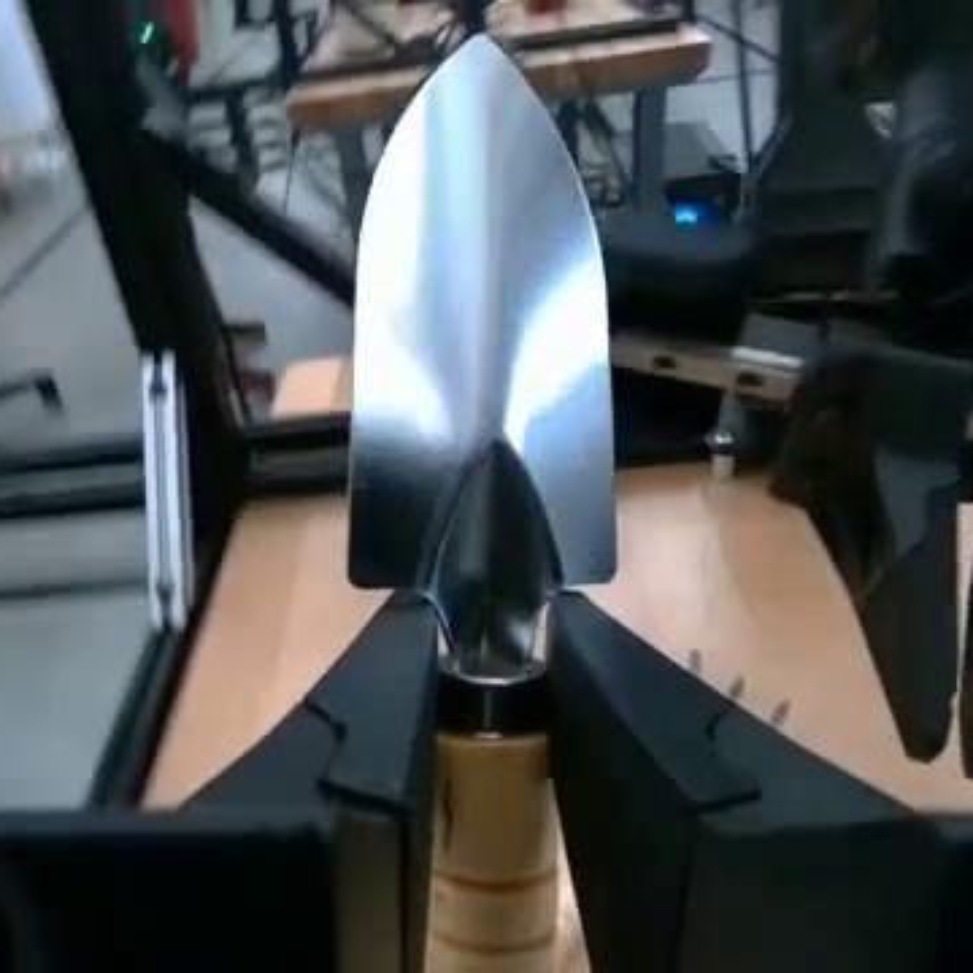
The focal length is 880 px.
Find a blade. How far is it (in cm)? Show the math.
Location: (479, 409)
Edge pixels: (355, 347), (606, 347)
Apparent size = 606 - 355 = 251 px
Actual size: about 3.2 cm
Depth = focal length * actual size / apparent size = 880 * 3.2 / 251 = 11.2 cm
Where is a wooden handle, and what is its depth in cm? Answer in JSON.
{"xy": [498, 836], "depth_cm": 9.5}
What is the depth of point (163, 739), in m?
0.415
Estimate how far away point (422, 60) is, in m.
1.712
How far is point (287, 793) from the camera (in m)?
0.060
